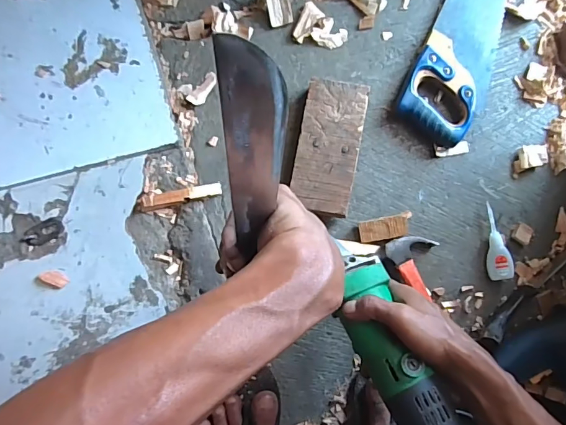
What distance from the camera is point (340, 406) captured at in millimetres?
544

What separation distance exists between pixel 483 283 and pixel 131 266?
465 mm

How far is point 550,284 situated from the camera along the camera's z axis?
55.6 centimetres

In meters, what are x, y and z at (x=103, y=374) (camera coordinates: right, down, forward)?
(-0.083, 0.078, 0.214)

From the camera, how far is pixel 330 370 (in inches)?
21.75

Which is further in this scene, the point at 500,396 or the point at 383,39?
the point at 383,39

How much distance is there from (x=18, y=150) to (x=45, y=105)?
6.4 centimetres

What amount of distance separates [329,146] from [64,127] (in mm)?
327

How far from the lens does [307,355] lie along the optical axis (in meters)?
0.557

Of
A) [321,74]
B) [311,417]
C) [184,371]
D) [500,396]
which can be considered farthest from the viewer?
[321,74]

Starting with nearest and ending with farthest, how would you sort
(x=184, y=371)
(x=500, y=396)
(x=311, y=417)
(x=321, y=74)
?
(x=184, y=371)
(x=500, y=396)
(x=311, y=417)
(x=321, y=74)

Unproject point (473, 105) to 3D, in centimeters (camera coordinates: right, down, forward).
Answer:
(26.4, -14.6, 56.7)

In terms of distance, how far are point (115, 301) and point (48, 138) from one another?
0.216 meters

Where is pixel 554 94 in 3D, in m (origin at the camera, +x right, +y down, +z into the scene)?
(0.399, -0.173, 0.587)

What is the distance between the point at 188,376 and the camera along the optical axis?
224mm

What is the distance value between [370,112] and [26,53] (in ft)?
1.428

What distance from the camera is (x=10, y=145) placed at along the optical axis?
0.578 metres

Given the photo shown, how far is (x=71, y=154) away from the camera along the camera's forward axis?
0.576m

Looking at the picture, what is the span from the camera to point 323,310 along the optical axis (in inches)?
10.69

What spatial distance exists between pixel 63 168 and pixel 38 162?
28mm

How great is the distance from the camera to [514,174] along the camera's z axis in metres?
0.582

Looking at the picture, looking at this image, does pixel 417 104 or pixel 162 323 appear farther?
pixel 417 104
